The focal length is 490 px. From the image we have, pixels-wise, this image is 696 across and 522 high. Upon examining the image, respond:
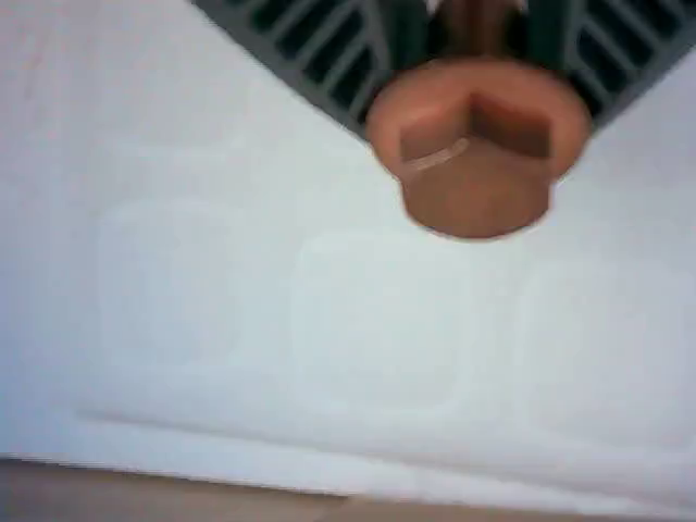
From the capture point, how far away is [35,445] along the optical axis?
241 millimetres

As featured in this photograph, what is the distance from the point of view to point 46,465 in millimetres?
241

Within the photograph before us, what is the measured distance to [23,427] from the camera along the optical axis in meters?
0.240

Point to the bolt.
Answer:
[473, 152]

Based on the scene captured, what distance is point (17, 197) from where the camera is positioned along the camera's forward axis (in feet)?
0.794

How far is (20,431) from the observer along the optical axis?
23.9cm
